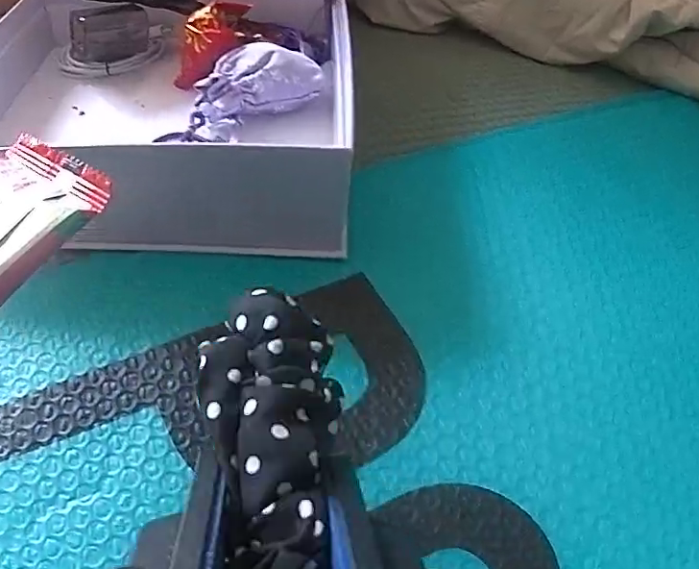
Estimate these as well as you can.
**Report the point-to-point distance between the point at x=343, y=514 and the box at x=218, y=199. Reply in plain English.**
The Euclidean distance from the point at x=343, y=514 to the box at x=218, y=199 measures 0.174 m.

**In this picture, how far from the camera is the point at x=592, y=539? Reply in plain English.**
The z-distance from the camera to the point at x=592, y=539 is 0.196 m.

**I wonder if the teal mat at x=612, y=276 is further away from the camera than the box at x=218, y=199. Return a boolean.**
True

**For this image, determine the depth of the black polka-dot scrunchie at x=276, y=516. Reply in plain English.**
The black polka-dot scrunchie at x=276, y=516 appears at a camera distance of 0.101 m.

**The point at x=343, y=514 is how far from the camera? Reply in plain English.**
The point at x=343, y=514 is at a depth of 0.096 m.

**What distance separates the point at x=321, y=42 from the camera? Reply in plain English.**
Along the camera's viewing axis, the point at x=321, y=42 is 0.395 m out.

